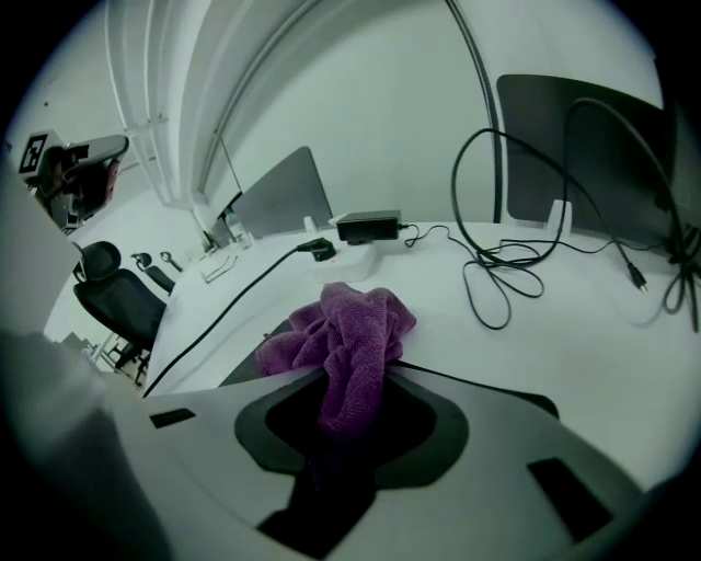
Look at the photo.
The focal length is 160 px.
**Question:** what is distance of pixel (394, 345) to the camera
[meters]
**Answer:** The depth is 0.116 m.

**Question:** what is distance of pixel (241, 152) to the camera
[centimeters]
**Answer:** Looks like 92.3 cm.

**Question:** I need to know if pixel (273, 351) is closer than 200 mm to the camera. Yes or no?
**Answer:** yes

